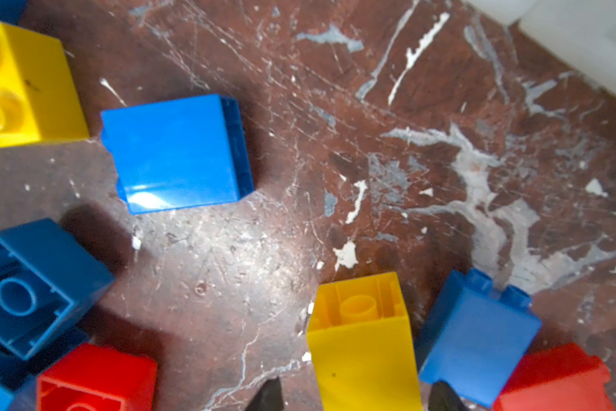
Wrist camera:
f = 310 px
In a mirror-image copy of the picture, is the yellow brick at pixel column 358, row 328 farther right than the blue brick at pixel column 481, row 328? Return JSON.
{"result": "yes"}
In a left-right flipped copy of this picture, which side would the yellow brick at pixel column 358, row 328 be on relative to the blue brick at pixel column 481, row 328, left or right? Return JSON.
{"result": "right"}
